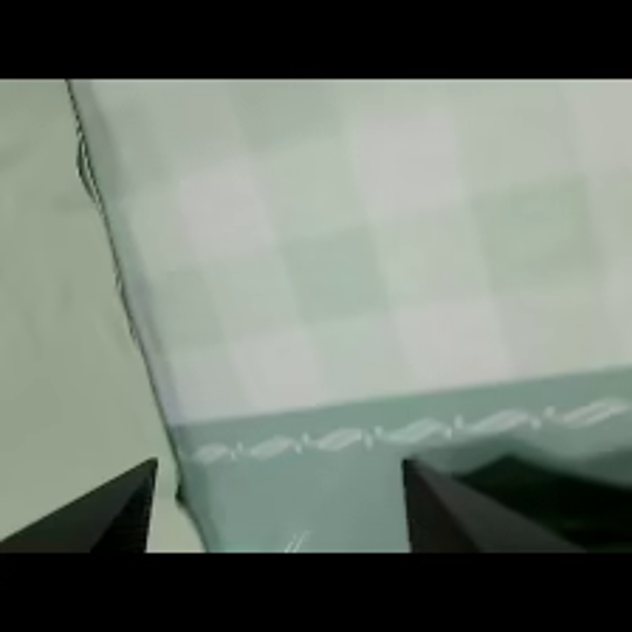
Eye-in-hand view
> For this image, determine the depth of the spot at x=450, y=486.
17.1 centimeters.
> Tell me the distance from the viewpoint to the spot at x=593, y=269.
25.6 centimeters.
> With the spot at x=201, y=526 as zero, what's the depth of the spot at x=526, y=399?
-8.7 centimeters.
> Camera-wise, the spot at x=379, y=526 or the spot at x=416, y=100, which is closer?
The spot at x=416, y=100.
